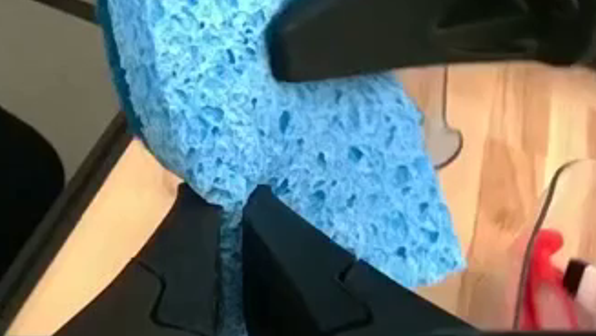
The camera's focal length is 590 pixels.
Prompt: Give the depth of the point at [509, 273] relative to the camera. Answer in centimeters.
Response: 40.6 cm

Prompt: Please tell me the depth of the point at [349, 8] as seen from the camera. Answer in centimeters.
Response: 11.0 cm

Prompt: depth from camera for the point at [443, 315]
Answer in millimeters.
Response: 69 mm

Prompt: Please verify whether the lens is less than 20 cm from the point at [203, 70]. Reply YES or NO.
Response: YES

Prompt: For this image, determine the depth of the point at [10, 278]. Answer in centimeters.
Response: 32.8 cm

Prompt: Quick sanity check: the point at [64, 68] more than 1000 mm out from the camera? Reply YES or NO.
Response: YES

